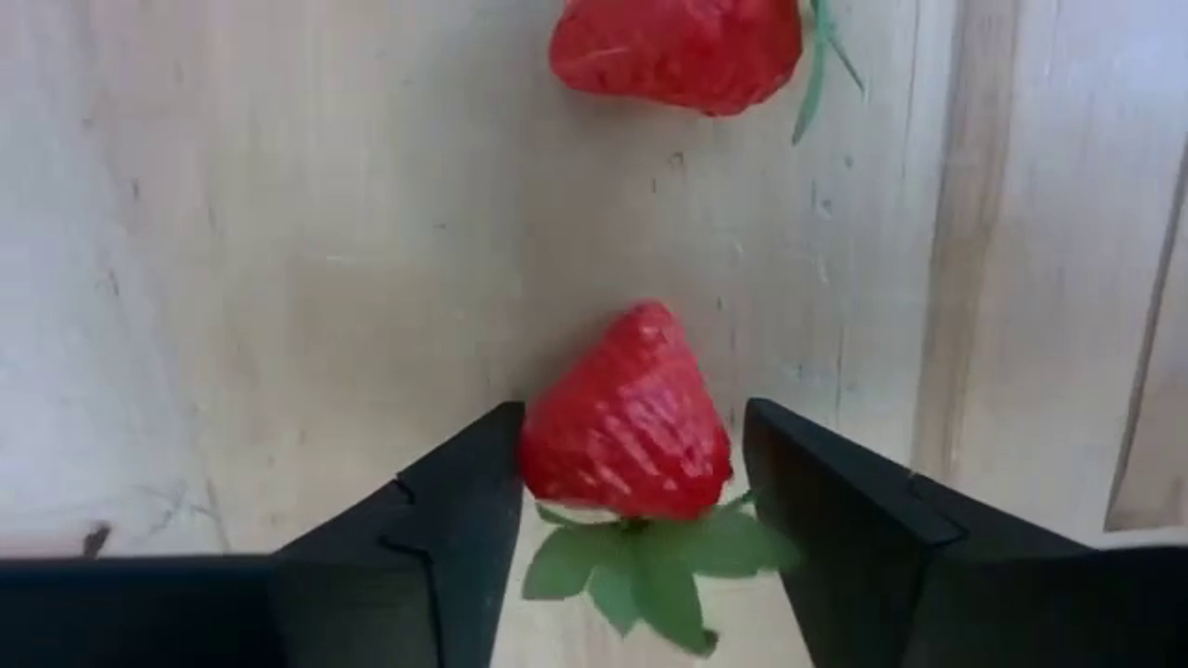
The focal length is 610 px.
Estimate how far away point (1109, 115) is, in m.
0.097
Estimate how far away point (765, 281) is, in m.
0.101
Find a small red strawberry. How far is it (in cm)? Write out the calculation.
Pixel: (630, 425)
Endpoints: (522, 468), (710, 393)
Apparent span = √((710 - 522)² + (468 - 393)²) = 202 px
Actual span ≈ 3.0 cm
Depth = focal length × actual span / apparent span = 610 × 3.0 / 202 = 9.1 cm
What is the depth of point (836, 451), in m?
0.082
